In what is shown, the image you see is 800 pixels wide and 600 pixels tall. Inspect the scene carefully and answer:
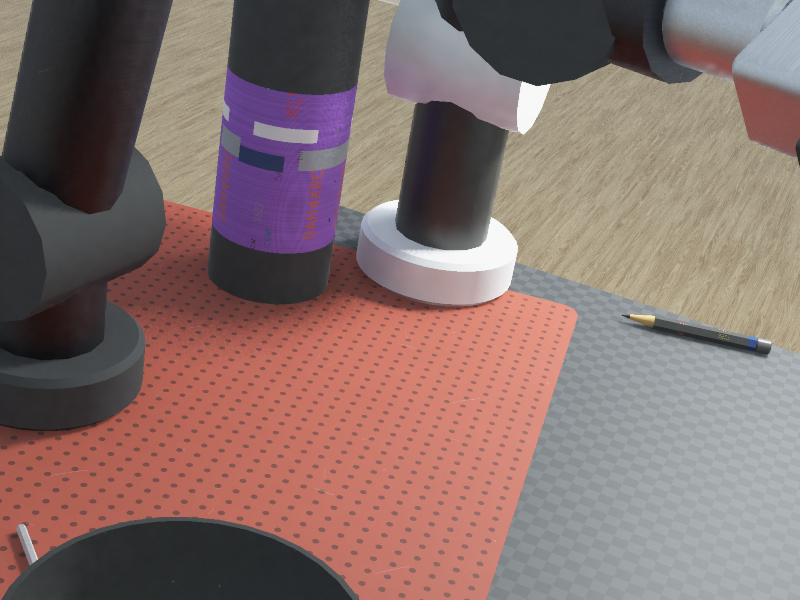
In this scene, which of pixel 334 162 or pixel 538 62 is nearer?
pixel 538 62

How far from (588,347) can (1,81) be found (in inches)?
128.33

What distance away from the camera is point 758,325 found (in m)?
3.191

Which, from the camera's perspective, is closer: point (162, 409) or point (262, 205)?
point (162, 409)

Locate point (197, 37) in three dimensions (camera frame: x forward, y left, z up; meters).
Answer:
(4.500, 0.699, 0.906)

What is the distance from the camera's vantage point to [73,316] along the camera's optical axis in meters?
0.731

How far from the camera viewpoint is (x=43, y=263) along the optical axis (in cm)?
67.7

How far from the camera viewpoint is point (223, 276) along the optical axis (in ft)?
2.993

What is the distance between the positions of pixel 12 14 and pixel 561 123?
1.884 m

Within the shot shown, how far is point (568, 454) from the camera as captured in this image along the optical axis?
803 mm

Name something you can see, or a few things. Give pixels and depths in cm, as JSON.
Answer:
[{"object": "pencil", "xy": [704, 333], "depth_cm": 96.3}]

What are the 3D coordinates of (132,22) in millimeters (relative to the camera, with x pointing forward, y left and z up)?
(637, 131, 136)

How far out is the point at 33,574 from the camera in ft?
1.790

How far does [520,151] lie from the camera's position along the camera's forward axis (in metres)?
4.007

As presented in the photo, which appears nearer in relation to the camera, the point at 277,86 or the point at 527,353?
the point at 277,86

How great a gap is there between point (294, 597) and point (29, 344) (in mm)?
243

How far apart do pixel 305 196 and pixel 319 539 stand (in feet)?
0.892

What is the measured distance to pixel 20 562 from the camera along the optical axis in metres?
0.638
